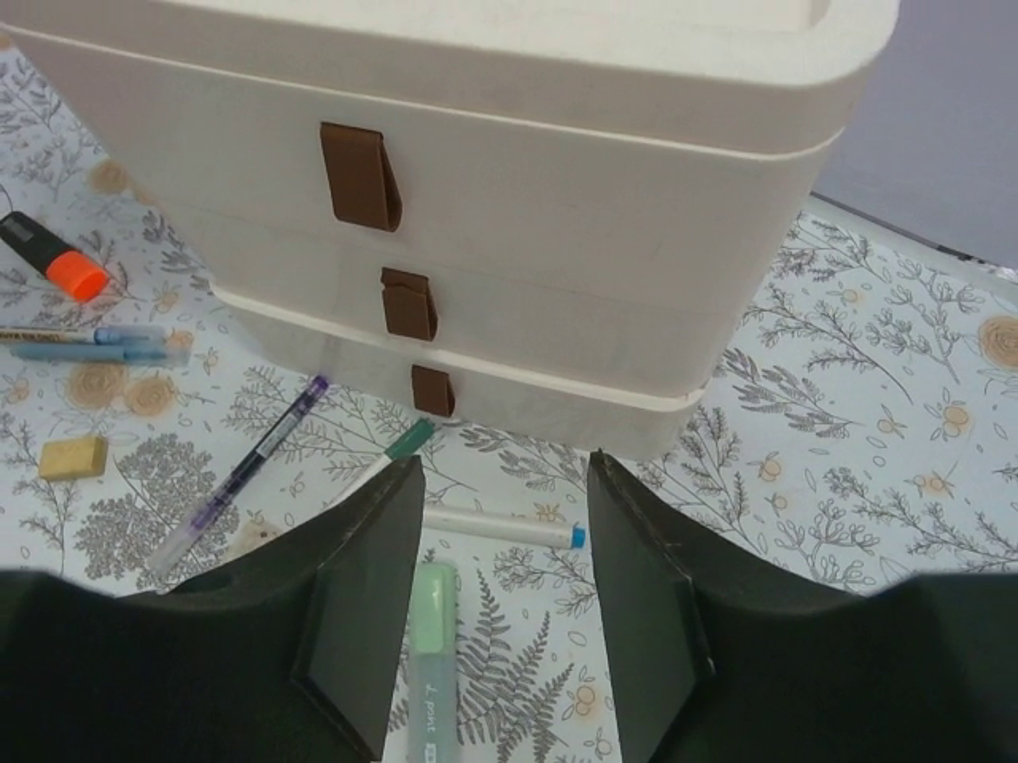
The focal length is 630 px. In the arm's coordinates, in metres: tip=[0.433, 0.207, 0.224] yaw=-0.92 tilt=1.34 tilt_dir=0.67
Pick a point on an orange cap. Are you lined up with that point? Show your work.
Orange cap: pixel (72, 271)
Spot straight below the gripper: (530, 598)
Error right in the image ≈ -0.310 m
Error up in the image ≈ 0.210 m
Image right, in the arm's axes = (cos(yaw), sin(yaw)) = (cos(-0.92), sin(-0.92)) = (0.606, -0.796)
Image up, in the arm's axes = (-sin(yaw), cos(yaw)) = (0.796, 0.606)
Move = error right × image right + error up × image up = -0.310 × (0.606, -0.796) + 0.210 × (0.796, 0.606) = (-0.021, 0.374) m
New position = tip + move = (0.433, 0.207) + (-0.021, 0.374) = (0.412, 0.581) m
Length of the move = √((-0.021)² + 0.374²) = 0.375 m
Lined up (within 0.02 m)? 0.375 ≥ 0.02, so no
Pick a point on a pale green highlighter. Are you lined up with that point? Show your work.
Pale green highlighter: pixel (433, 600)
Spot straight below the gripper: (530, 598)
Error right in the image ≈ -0.049 m
Error up in the image ≈ -0.003 m
Image right, in the arm's axes = (cos(yaw), sin(yaw)) = (cos(-0.92), sin(-0.92)) = (0.606, -0.796)
Image up, in the arm's axes = (-sin(yaw), cos(yaw)) = (0.796, 0.606)
Move = error right × image right + error up × image up = -0.049 × (0.606, -0.796) + (-0.003) × (0.796, 0.606) = (-0.032, 0.037) m
New position = tip + move = (0.433, 0.207) + (-0.032, 0.037) = (0.401, 0.244) m
Length of the move = √((-0.032)² + 0.037²) = 0.049 m
Lined up (within 0.02 m)? 0.049 ≥ 0.02, so no
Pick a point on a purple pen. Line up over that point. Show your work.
Purple pen: pixel (188, 531)
Spot straight below the gripper: (530, 598)
Error right in the image ≈ -0.198 m
Error up in the image ≈ 0.036 m
Image right, in the arm's axes = (cos(yaw), sin(yaw)) = (cos(-0.92), sin(-0.92)) = (0.606, -0.796)
Image up, in the arm's axes = (-sin(yaw), cos(yaw)) = (0.796, 0.606)
Move = error right × image right + error up × image up = -0.198 × (0.606, -0.796) + 0.036 × (0.796, 0.606) = (-0.091, 0.179) m
New position = tip + move = (0.433, 0.207) + (-0.091, 0.179) = (0.342, 0.386) m
Length of the move = √((-0.091)² + 0.179²) = 0.201 m
Already lined up (within 0.02 m)? 0.201 ≥ 0.02, so no
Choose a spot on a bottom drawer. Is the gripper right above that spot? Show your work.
Bottom drawer: pixel (630, 425)
Spot straight below the gripper: (530, 598)
Error right in the image ≈ 0.052 m
Error up in the image ≈ 0.077 m
Image right, in the arm's axes = (cos(yaw), sin(yaw)) = (cos(-0.92), sin(-0.92)) = (0.606, -0.796)
Image up, in the arm's axes = (-sin(yaw), cos(yaw)) = (0.796, 0.606)
Move = error right × image right + error up × image up = 0.052 × (0.606, -0.796) + 0.077 × (0.796, 0.606) = (0.093, 0.005) m
New position = tip + move = (0.433, 0.207) + (0.093, 0.005) = (0.526, 0.212) m
Length of the move = √(0.093² + 0.005²) = 0.093 m
Lined up (within 0.02 m)? 0.093 ≥ 0.02, so no
